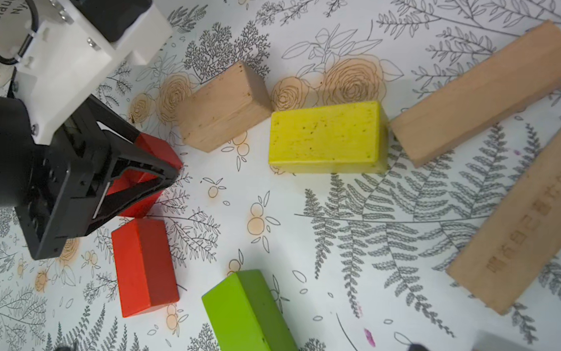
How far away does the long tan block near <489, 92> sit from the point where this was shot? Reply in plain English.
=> It's about 17.0 cm away.
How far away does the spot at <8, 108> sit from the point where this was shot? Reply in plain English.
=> It's about 15.7 cm away.
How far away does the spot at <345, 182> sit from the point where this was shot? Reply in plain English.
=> It's about 20.5 cm away.
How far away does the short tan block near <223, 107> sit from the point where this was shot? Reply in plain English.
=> It's about 21.7 cm away.
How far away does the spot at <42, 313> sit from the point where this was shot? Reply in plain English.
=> It's about 30.6 cm away.
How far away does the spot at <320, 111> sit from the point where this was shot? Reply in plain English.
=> It's about 18.6 cm away.
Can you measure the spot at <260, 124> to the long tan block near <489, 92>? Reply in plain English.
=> It comes to 12.9 cm.
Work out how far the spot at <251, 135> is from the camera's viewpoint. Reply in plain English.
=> It's about 23.9 cm away.
